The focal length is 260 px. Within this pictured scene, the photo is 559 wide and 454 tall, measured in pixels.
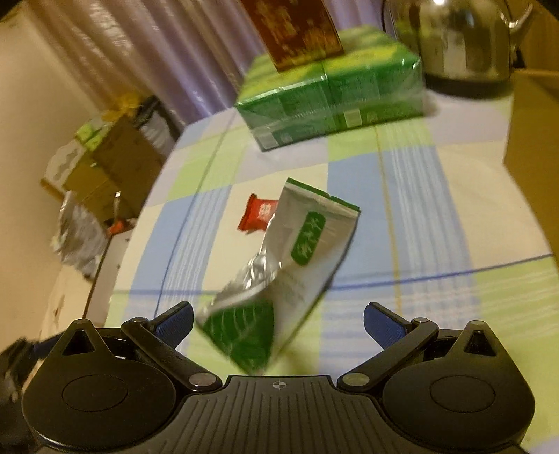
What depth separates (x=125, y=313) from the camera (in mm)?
332

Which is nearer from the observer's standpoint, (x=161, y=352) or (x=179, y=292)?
(x=161, y=352)

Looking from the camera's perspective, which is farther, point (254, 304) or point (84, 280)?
point (84, 280)

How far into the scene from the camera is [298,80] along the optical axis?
11.77 inches

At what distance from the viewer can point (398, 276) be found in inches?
8.55

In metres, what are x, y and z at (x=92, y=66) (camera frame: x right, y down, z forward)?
(-1.178, -1.116, 1.051)

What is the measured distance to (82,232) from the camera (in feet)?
2.817

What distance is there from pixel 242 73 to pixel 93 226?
103.2 cm

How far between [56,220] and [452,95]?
6.053 ft

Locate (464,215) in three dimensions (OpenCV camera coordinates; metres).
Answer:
(0.188, -0.026, 0.215)

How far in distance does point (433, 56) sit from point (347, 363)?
1.445 feet

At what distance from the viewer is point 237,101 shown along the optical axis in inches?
13.08

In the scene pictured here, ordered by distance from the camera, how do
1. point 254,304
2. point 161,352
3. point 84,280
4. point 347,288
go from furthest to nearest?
point 84,280
point 347,288
point 254,304
point 161,352

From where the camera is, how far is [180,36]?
93.4cm

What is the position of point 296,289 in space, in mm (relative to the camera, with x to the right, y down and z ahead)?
(16, 41, 221)

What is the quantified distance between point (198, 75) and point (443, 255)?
141.6cm

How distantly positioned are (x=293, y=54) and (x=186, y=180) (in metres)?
0.283

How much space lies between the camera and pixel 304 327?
229 millimetres

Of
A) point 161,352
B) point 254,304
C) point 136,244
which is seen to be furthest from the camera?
point 136,244

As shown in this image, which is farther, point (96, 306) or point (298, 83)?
point (96, 306)

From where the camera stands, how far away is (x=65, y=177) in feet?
3.186

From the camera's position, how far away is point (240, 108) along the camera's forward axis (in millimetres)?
329

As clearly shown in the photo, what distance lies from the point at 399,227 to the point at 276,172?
188mm
